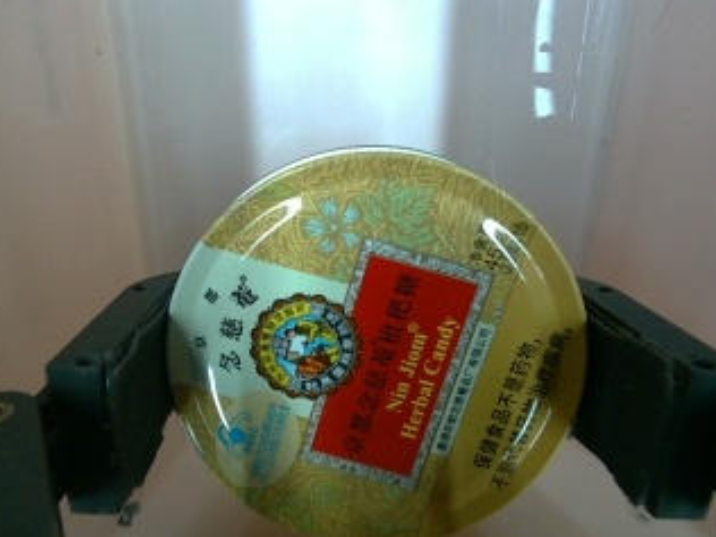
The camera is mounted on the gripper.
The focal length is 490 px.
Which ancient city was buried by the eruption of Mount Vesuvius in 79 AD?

Pompeii was buried by that eruption, along with nearby towns such as Herculaneum.

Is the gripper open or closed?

Open, around the tin

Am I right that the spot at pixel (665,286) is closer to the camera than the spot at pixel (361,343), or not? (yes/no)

no

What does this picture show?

A round, mostly gold Nin Jiom Herbal Candy tin sits between two black gripper fingers, with a pale pinkish surface and a clear or shiny panel behind it.

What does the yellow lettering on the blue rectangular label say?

The label is red; it says "Nin Jiom Herbal Candy"

